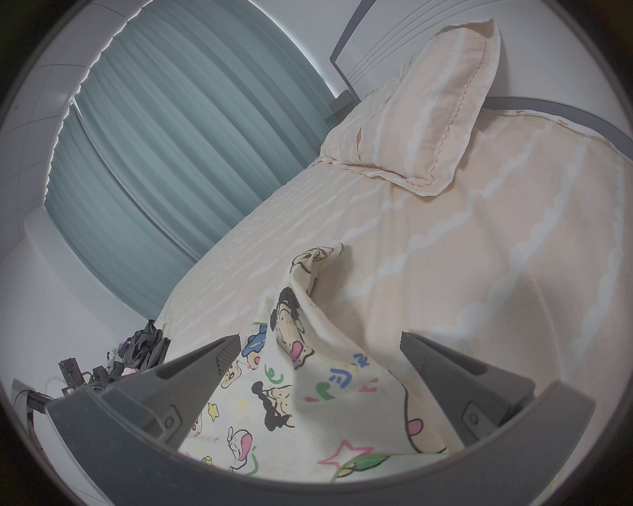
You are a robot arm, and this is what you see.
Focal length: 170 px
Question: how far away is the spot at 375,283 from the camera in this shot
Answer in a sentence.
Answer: I'd estimate 5.5 inches.

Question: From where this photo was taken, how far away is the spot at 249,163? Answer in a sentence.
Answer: That's 44.2 inches.

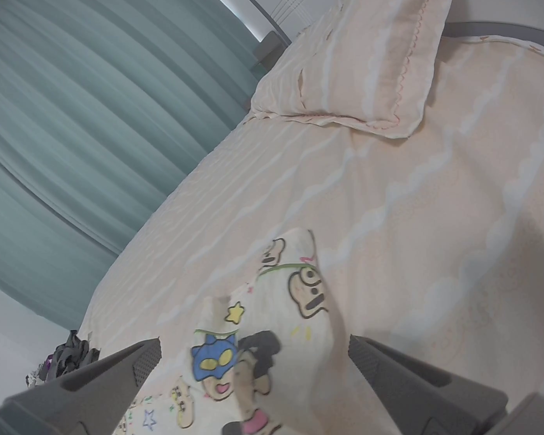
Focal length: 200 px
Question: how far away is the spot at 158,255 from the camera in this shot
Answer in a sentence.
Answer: I'd estimate 17.5 inches.

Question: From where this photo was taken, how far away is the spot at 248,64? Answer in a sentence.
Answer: That's 44.4 inches.

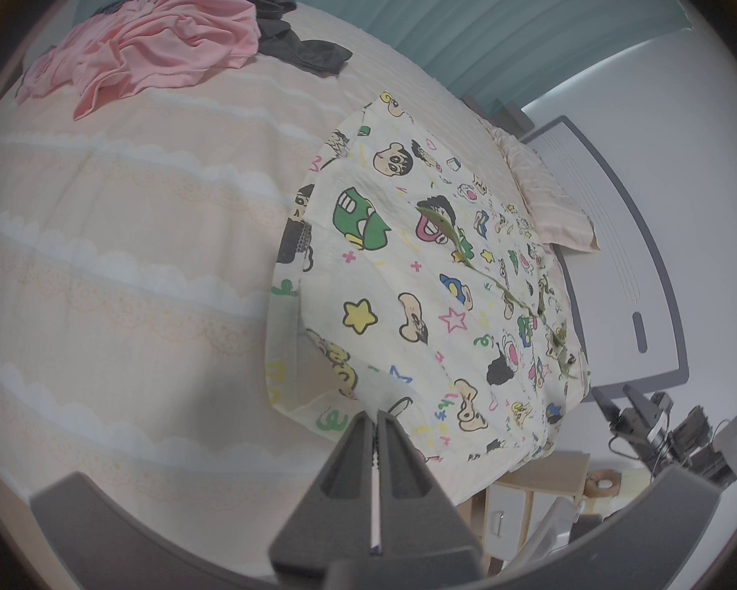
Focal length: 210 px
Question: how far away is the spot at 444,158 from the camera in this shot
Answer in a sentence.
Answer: I'd estimate 12.0 inches.

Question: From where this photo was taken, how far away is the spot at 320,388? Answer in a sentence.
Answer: That's 4.2 inches.

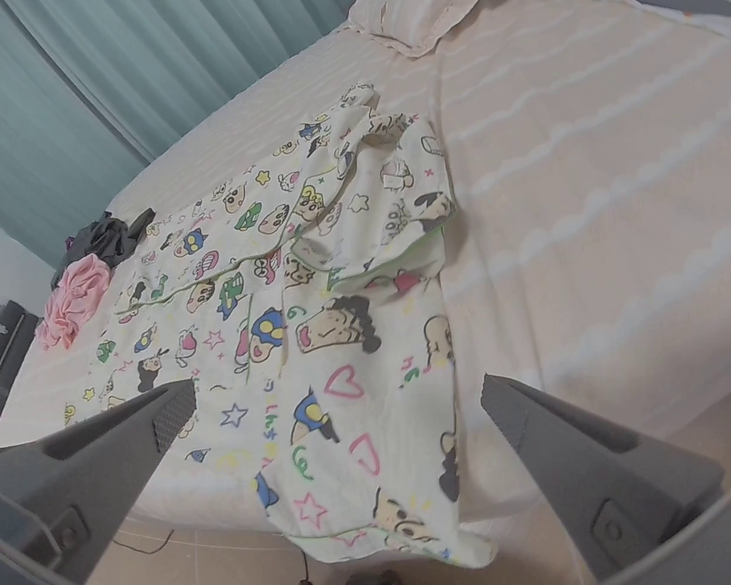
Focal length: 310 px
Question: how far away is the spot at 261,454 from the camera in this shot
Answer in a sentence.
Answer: I'd estimate 8.0 inches.

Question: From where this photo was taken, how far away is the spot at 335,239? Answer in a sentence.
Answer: That's 11.1 inches.

